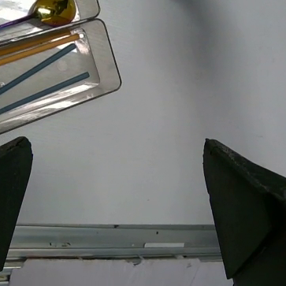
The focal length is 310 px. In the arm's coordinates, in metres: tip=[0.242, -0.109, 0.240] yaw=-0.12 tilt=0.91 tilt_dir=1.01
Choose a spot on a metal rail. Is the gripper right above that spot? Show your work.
Metal rail: at (116, 239)
Going straight down, the gripper lands at: (27, 109)
Offset right in the picture ≈ 0.118 m
Offset up in the picture ≈ -0.190 m
Picture right, in the arm's axes = (cos(yaw), sin(yaw)) = (cos(-0.12), sin(-0.12)) = (0.993, -0.120)
Picture up, in the arm's axes = (-sin(yaw), cos(yaw)) = (0.120, 0.993)
Move = offset right · picture right + offset up · picture up = 0.118 · (0.993, -0.120) + (-0.190) · (0.120, 0.993) = (0.094, -0.203) m
Goal = tip + move = (0.242, -0.109) + (0.094, -0.203) = (0.336, -0.312) m
Distance to move = √(0.094² + (-0.203)²) = 0.224 m
Lined up (within 0.02 m)? 0.224 ≥ 0.02, so no
